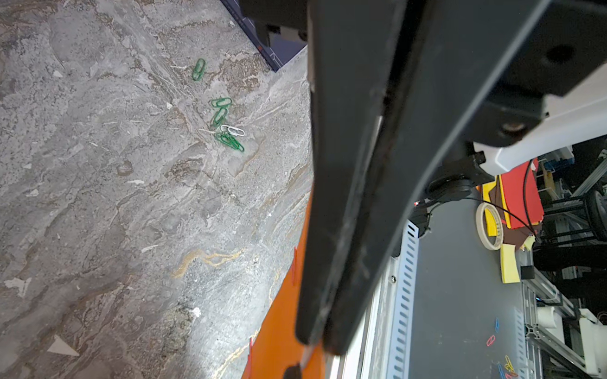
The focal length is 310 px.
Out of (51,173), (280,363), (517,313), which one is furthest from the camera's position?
(517,313)

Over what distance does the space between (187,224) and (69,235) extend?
8.5 centimetres

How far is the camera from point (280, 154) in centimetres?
36.8

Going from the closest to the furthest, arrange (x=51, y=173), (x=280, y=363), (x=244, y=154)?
(x=280, y=363)
(x=51, y=173)
(x=244, y=154)

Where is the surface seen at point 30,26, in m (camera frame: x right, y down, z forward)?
(-0.215, -0.121, 0.249)

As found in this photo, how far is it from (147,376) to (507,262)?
0.675m

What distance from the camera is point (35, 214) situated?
8.62 inches

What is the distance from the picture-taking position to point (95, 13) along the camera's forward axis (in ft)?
0.927

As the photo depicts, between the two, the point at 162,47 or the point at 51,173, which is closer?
the point at 51,173

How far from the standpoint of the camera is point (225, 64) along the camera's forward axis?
355 millimetres

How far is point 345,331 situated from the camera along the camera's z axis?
3.46 inches

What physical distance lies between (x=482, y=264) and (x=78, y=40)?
26.41 inches

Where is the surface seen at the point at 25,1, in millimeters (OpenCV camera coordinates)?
(-221, -140, 252)

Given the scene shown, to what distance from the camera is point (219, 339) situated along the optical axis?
0.271 meters

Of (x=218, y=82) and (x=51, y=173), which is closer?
(x=51, y=173)

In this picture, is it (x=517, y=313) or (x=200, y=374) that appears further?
(x=517, y=313)

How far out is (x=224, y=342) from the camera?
27.3 centimetres

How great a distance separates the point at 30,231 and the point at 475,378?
589 mm

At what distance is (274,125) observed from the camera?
373 mm

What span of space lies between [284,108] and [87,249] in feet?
0.823

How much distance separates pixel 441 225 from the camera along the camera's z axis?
0.538 meters

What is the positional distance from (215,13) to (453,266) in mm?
502

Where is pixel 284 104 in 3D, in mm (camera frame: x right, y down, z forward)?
(-25, -98, 393)
